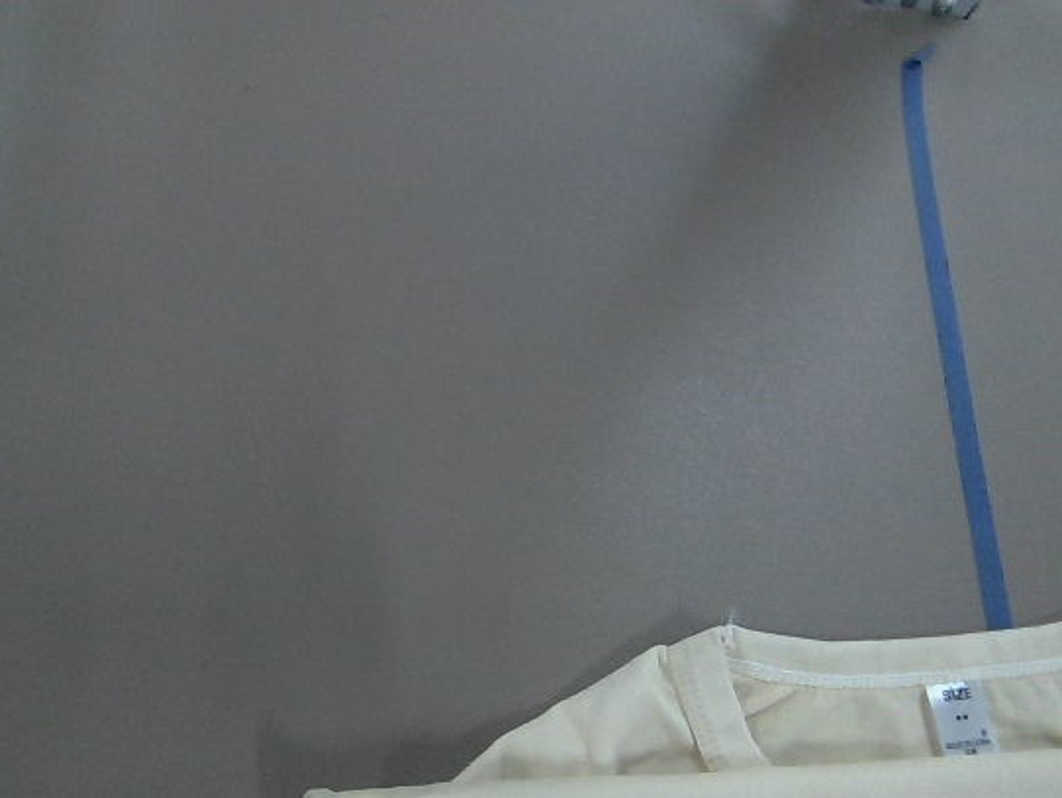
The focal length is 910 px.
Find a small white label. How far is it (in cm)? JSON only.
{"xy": [961, 706], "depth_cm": 29.7}
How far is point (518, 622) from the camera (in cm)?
29.0
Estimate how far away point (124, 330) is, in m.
0.308
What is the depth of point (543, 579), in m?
0.296
